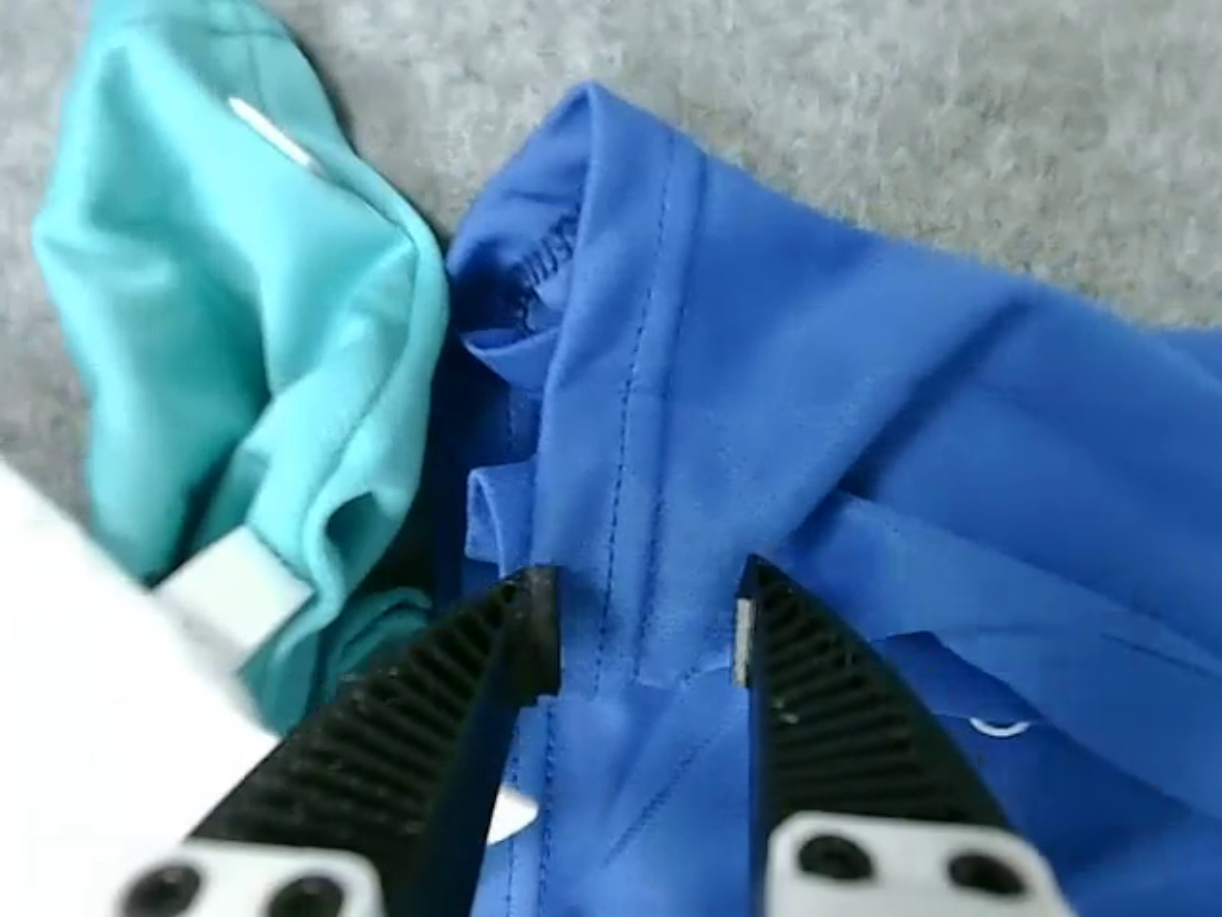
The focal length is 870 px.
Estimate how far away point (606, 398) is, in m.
0.136
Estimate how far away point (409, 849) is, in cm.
7.9
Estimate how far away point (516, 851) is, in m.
0.153
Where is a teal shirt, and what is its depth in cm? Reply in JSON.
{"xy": [231, 323], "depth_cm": 14.4}
